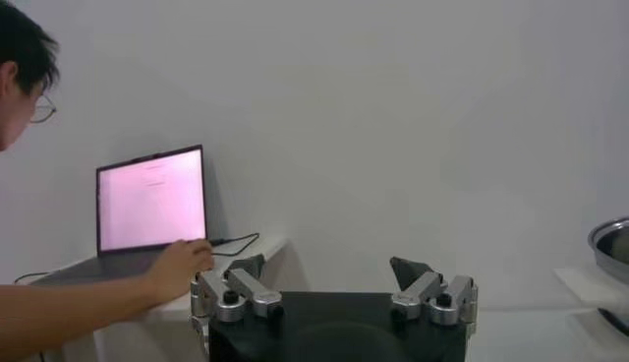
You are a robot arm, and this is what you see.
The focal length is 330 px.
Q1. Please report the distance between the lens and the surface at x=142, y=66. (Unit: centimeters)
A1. Its depth is about 87.1 cm.

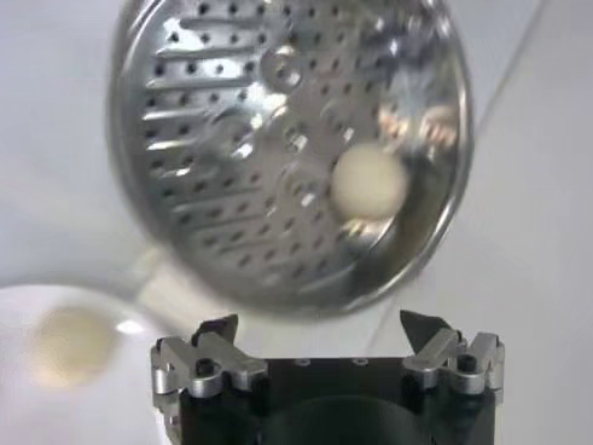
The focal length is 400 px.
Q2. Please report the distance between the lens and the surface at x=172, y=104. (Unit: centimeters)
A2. Its depth is about 30.6 cm.

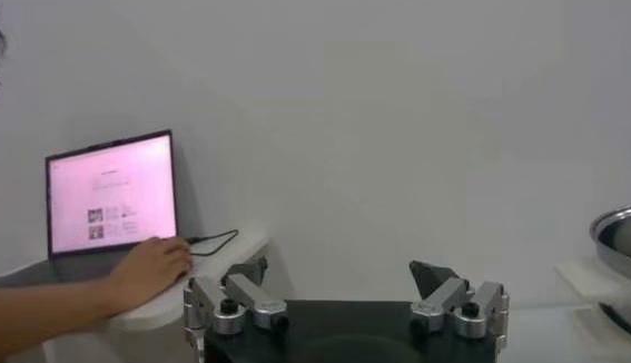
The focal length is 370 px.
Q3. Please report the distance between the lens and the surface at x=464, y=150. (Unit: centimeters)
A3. Its depth is about 66.2 cm.

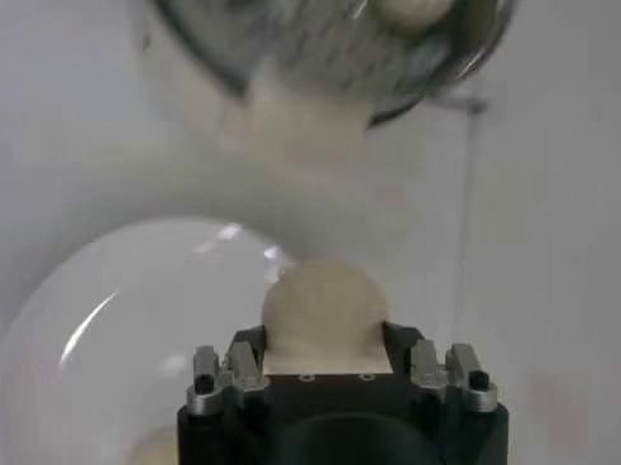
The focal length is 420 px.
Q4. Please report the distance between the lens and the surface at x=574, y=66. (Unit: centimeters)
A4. Its depth is about 65.2 cm.

